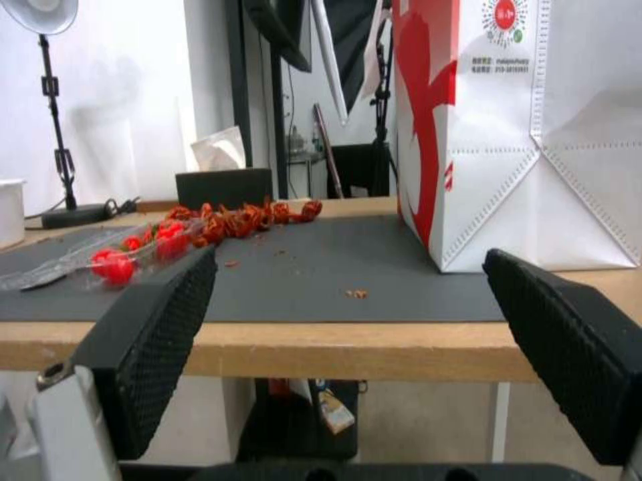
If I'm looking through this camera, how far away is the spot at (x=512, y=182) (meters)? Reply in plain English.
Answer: From where the picture was taken, the spot at (x=512, y=182) is about 0.320 m away.
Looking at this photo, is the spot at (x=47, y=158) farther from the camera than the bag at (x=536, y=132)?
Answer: yep
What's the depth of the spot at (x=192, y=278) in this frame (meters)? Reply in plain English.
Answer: The distance from the camera to the spot at (x=192, y=278) is 0.103 m.
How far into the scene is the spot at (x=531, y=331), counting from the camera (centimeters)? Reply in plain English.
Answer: The spot at (x=531, y=331) sits 9.8 cm from the camera.
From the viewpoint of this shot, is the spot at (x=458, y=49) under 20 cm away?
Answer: nope
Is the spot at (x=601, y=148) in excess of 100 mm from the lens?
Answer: yep
